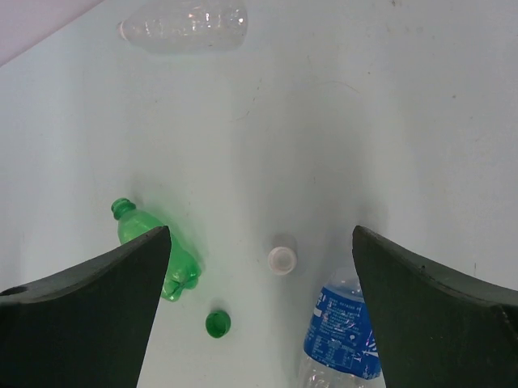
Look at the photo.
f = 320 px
A list of the two items meant to run from right to left was accidentally written left to right. Which item heads that mistaken list, the white cap at x=281, y=258 or the labelled bottle at x=166, y=26?
the labelled bottle
When the labelled bottle at x=166, y=26 is dragged toward the photo's centre, which side of it trails, right or left?
left
After rotating the photo 90 degrees counterclockwise, is the white cap at x=281, y=258 lower or higher than the green bottle at x=135, y=221?
higher
Suppose a haze effect is added that grows stronger toward the bottom of the picture; which of the white cap at x=281, y=258 or the labelled bottle at x=166, y=26 looks hazier?
the white cap
If the green bottle at x=135, y=221 is dragged toward the green cap at x=218, y=319, which side of the green bottle at x=135, y=221 leads, right or left?
right
